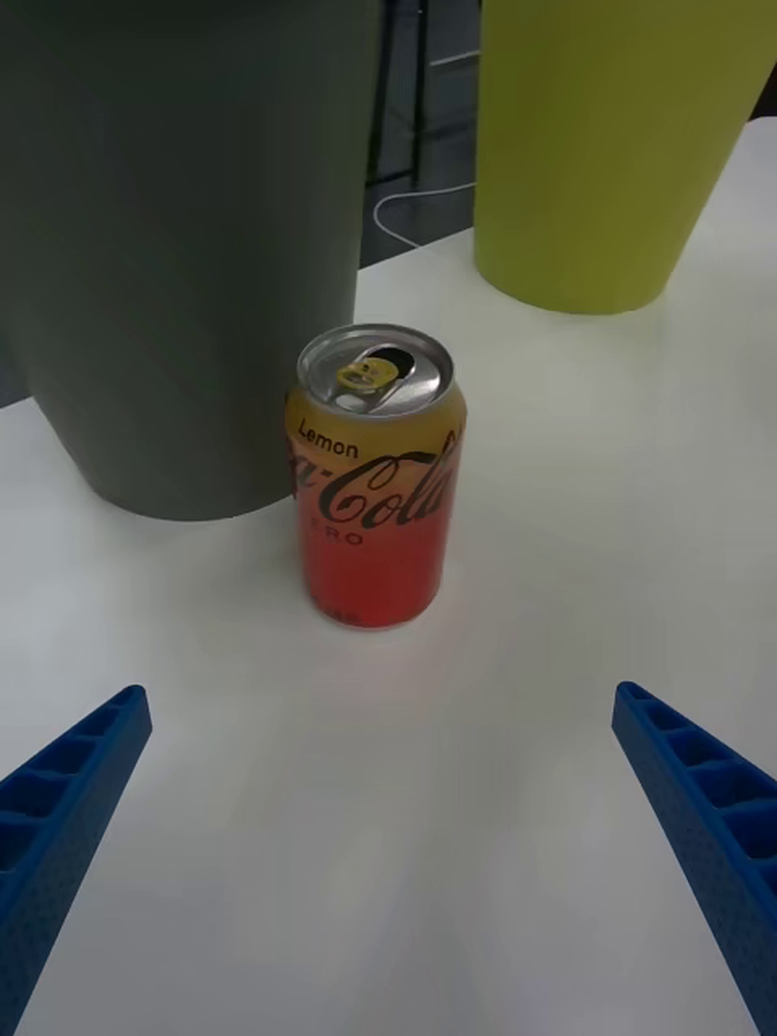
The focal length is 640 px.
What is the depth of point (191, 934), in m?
0.21
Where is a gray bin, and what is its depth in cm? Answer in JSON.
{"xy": [169, 229], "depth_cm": 21.0}
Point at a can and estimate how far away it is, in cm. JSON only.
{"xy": [373, 437], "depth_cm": 20.2}
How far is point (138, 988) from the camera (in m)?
0.20
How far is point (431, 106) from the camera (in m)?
2.94
